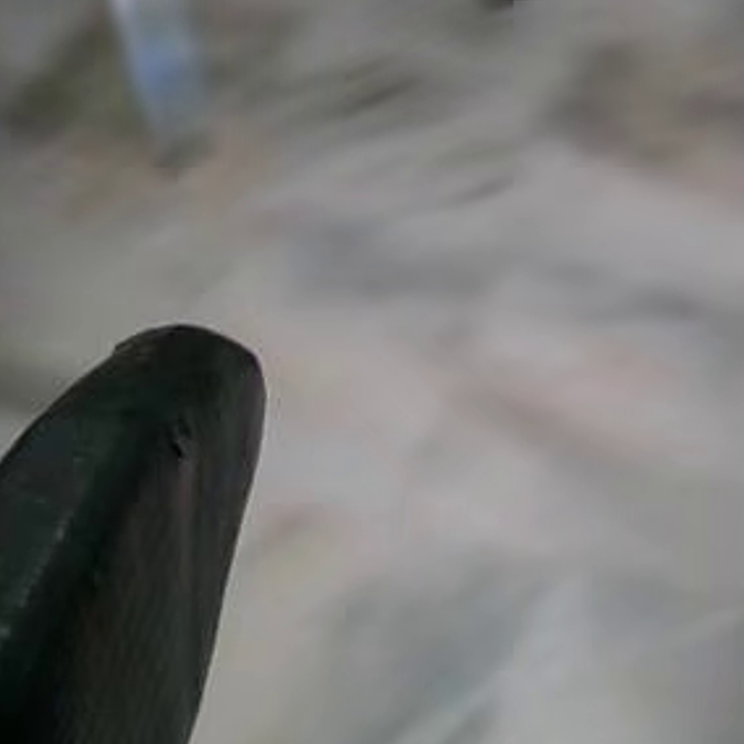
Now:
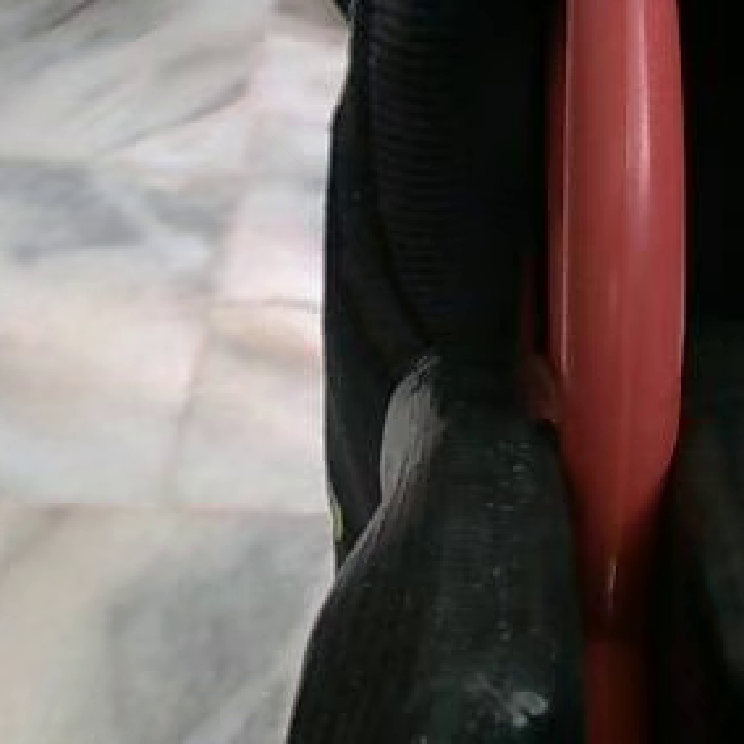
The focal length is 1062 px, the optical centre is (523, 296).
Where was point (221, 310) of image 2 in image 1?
[468, 365]
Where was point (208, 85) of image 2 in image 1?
[475, 177]
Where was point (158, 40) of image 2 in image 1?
[436, 135]
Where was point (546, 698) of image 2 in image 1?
on the gripper
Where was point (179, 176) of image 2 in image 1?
[443, 248]
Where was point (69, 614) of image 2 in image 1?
[302, 606]
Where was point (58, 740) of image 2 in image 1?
[279, 716]
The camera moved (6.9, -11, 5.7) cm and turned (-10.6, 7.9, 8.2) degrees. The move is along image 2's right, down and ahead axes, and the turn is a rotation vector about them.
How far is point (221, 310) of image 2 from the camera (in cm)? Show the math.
Same point in image 1: (468, 365)
Lens distortion: small
With the camera's turn undone = (468, 365) rotated by (10.6, -7.9, -8.2) degrees = (315, 186)
Shift in y = 186 - 310 = -124 px
Pixels from centre = 186 - 296 = -110 px
Depth = (focal length · move down - pixels from centre · move ahead) / shift = (1062 · (-11) - (-110) · 5.7) / (-124) = (-11682 - (-627)) / (-124) = -11055 / (-124) = 89.2 cm
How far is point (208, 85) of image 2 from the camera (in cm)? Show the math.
Same point in image 1: (475, 177)
Lens distortion: small
With the camera's turn undone = (475, 177) rotated by (10.6, -7.9, -8.2) degrees = (290, -13)
Shift in y = -13 - 85 = -98 px
Pixels from centre = -13 - 296 = -309 px
Depth = (focal length · move down - pixels from centre · move ahead) / shift = (1062 · (-11) - (-309) · 5.7) / (-98) = (-11682 - (-1761.3)) / (-98) = -9920.7 / (-98) = 101.2 cm
